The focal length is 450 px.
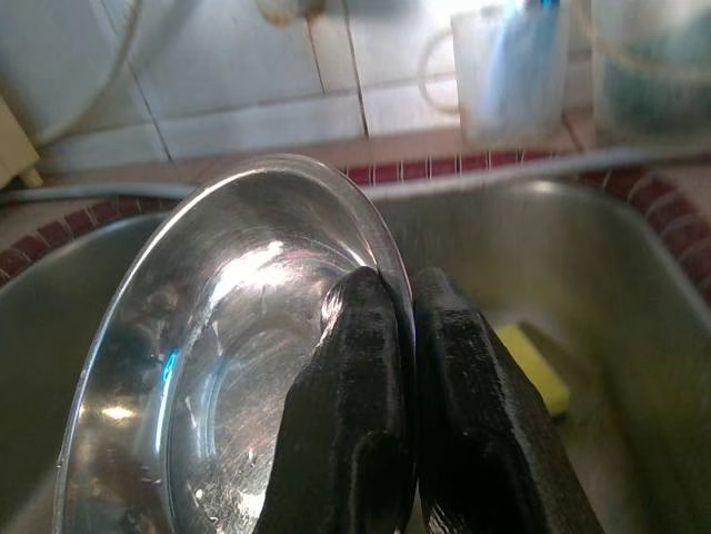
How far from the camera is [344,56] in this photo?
338 mm

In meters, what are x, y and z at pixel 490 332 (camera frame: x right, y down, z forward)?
(0.022, 0.012, 0.073)

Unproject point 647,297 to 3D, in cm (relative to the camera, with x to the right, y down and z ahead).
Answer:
(13.5, 1.7, 20.7)

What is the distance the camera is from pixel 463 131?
30.9 cm

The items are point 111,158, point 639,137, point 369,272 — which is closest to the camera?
point 369,272

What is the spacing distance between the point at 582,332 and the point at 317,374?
0.864 feet

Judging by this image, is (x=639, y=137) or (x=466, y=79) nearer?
(x=639, y=137)

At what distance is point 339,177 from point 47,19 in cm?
38.6

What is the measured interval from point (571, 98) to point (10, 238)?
1.311 ft

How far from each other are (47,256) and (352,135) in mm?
245

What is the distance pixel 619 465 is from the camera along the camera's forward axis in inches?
9.55

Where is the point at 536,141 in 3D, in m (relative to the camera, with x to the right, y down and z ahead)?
(0.114, -0.075, 0.282)

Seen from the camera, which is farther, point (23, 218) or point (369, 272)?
point (23, 218)

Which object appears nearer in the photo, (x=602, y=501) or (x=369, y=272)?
(x=369, y=272)

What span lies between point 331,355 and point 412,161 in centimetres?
25.7

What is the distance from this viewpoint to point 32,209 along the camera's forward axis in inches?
14.42

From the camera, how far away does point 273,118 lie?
0.38 m

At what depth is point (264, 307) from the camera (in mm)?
165

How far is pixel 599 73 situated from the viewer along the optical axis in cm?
23.9

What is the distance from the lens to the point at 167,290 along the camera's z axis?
0.585 feet

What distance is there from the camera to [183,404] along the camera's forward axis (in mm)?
174

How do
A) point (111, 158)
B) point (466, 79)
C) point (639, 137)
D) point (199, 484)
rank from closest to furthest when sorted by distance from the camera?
point (199, 484) < point (639, 137) < point (466, 79) < point (111, 158)

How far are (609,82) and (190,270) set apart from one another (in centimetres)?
22.8
